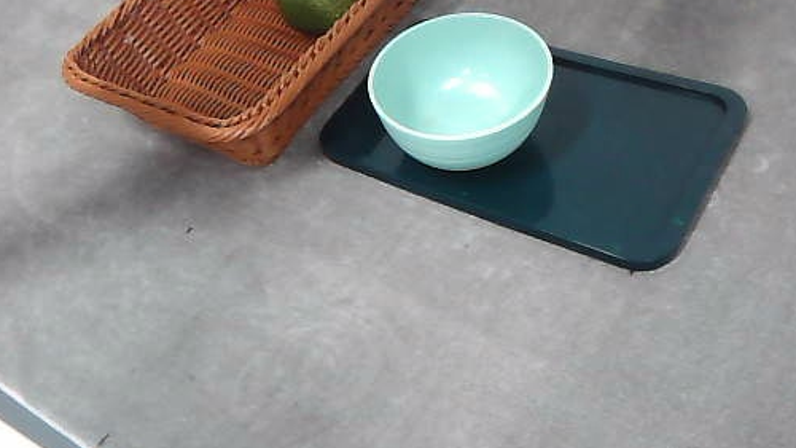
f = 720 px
relative to the wicker basket at (199, 55), is the teal bowl at (457, 86) left or right in the picture?
Right.
Do you think the teal bowl at (457, 86) is too wide for the gripper fingers if they open to 2 in?
Yes.
